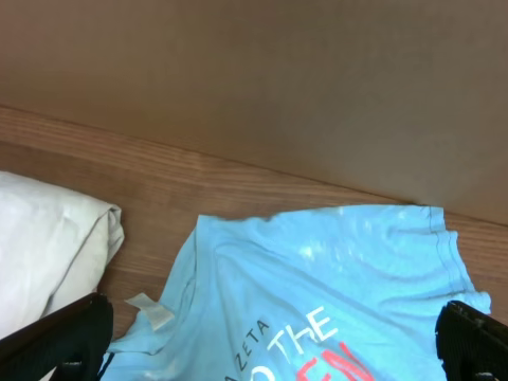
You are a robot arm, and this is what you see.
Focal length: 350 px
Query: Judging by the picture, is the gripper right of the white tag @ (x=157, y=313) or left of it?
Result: right
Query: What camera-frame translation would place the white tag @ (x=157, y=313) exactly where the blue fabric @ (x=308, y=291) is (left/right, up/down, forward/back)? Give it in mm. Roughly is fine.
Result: 168 right; 15 up; 33 forward
